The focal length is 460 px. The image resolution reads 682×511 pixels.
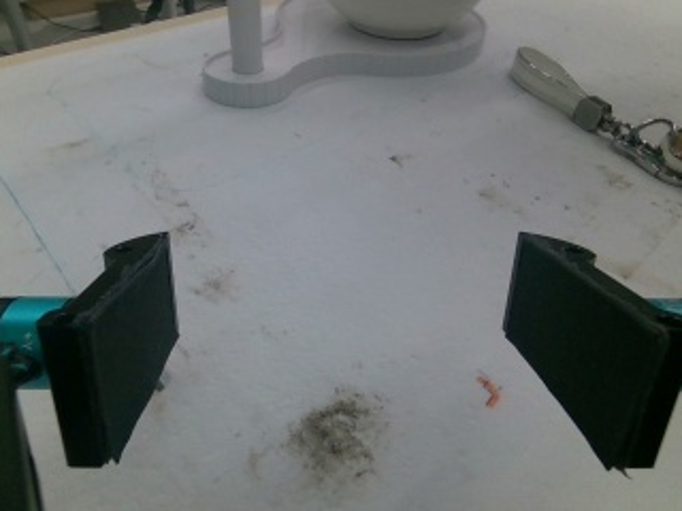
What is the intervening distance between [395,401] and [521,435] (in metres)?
0.040

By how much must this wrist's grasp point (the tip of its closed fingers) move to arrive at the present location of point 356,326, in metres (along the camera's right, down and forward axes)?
(0.006, 0.019, 0.062)

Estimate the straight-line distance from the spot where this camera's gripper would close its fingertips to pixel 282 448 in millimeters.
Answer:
61

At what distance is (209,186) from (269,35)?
0.561 feet

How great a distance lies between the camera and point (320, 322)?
0.176m

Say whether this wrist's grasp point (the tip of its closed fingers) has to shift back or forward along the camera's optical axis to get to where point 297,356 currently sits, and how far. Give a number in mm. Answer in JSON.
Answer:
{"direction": "forward", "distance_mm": 50}

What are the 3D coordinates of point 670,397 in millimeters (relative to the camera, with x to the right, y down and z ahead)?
(49, 21, 73)

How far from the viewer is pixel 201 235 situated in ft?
0.667

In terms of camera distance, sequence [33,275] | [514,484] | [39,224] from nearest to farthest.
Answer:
[514,484] → [33,275] → [39,224]

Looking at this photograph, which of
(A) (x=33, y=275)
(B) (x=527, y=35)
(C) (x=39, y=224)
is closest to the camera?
(A) (x=33, y=275)

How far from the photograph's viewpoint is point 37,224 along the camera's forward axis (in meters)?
0.199

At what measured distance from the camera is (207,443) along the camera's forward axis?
0.457 feet

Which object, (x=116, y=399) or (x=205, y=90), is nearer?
(x=116, y=399)

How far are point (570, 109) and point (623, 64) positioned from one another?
118 millimetres

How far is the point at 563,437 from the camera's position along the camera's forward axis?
0.153m

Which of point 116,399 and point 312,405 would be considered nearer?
point 116,399

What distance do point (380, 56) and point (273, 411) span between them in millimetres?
262

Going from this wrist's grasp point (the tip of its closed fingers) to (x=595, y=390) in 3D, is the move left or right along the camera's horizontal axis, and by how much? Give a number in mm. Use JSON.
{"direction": "right", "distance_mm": 44}

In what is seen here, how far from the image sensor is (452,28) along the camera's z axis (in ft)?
1.219

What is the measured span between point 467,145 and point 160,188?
6.79 inches

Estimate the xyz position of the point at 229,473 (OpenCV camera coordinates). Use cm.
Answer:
(-3.3, 6.5, 13.4)

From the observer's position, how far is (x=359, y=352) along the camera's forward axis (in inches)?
6.62

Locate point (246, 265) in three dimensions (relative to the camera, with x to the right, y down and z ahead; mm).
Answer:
(-40, 4, 193)

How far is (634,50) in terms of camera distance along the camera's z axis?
401 millimetres

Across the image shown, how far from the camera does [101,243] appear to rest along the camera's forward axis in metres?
0.194

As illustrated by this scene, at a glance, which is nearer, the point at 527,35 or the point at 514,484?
the point at 514,484

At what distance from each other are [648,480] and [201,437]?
136 millimetres
